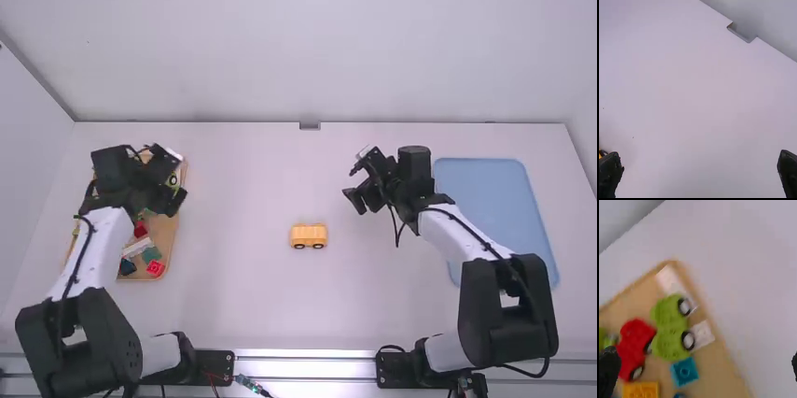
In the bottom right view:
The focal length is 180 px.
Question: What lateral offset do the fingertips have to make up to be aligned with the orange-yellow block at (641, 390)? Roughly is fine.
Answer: Left: 9 centimeters.

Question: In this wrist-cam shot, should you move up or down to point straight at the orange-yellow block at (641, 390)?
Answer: Down.

